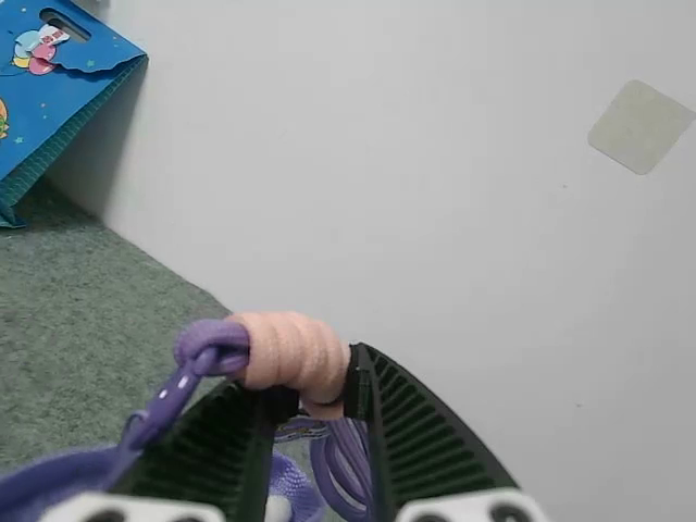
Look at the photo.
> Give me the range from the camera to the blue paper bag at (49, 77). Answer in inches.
21.2 inches
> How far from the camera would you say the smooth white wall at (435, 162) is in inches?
18.1 inches
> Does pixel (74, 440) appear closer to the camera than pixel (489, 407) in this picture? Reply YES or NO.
YES
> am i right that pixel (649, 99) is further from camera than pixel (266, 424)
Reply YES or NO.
YES
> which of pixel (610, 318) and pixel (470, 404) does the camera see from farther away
Pixel (470, 404)
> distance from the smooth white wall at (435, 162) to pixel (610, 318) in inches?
8.2 inches
